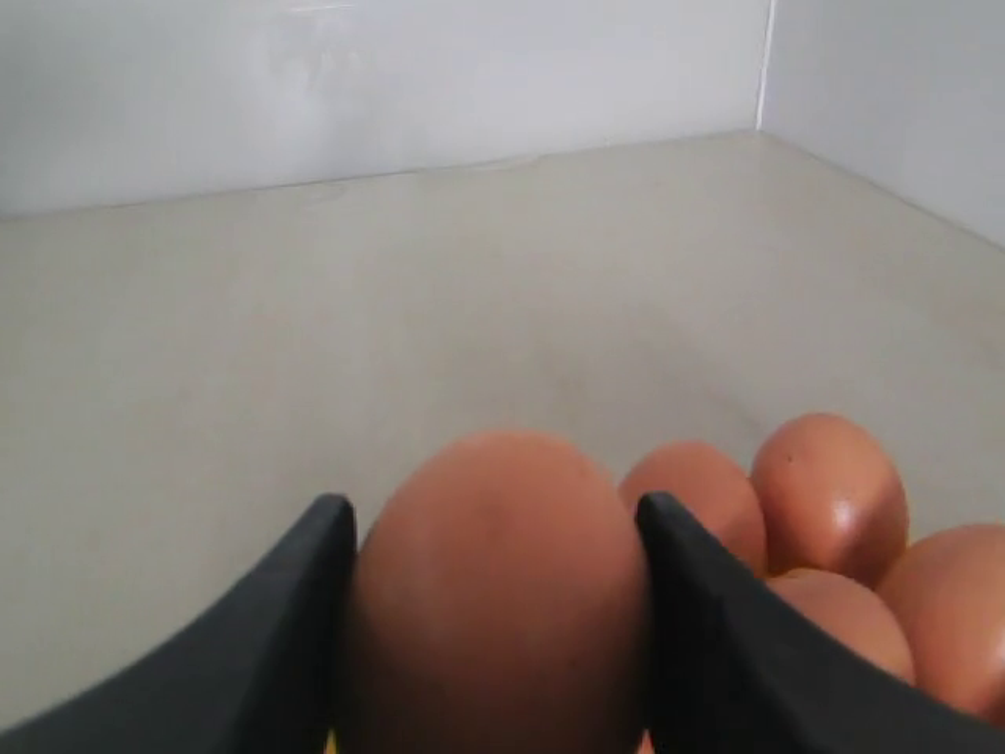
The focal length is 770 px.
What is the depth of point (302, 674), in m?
0.091
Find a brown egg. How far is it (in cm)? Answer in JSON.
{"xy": [497, 636], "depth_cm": 8.3}
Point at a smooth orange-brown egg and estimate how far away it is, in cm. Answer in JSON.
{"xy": [850, 611], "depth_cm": 16.2}
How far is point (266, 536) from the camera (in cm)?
30.6
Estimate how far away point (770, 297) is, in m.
0.458
